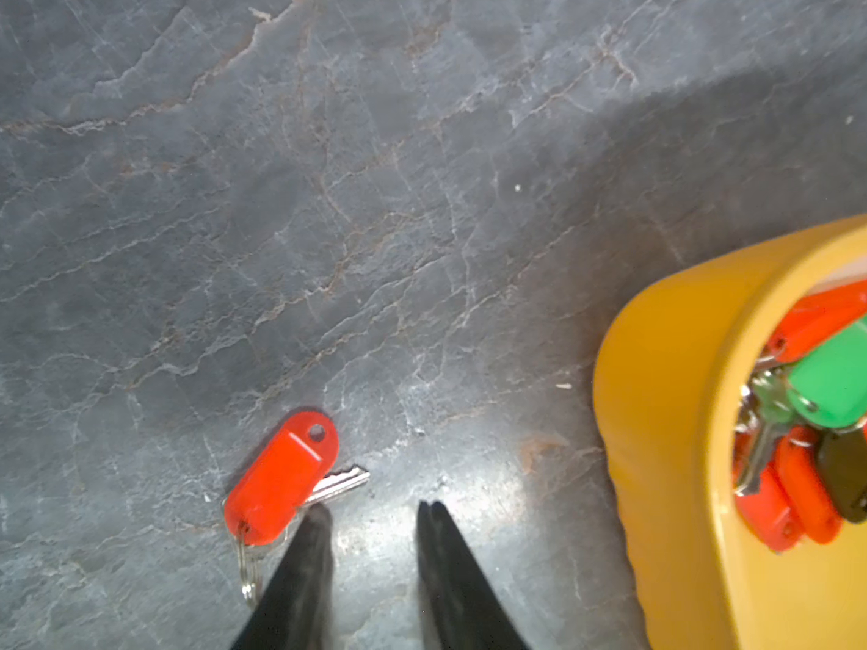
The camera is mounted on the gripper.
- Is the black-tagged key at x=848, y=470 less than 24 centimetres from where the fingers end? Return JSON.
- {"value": true}
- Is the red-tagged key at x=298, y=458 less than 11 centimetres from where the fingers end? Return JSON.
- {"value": true}
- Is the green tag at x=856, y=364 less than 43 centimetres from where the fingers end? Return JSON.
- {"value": true}
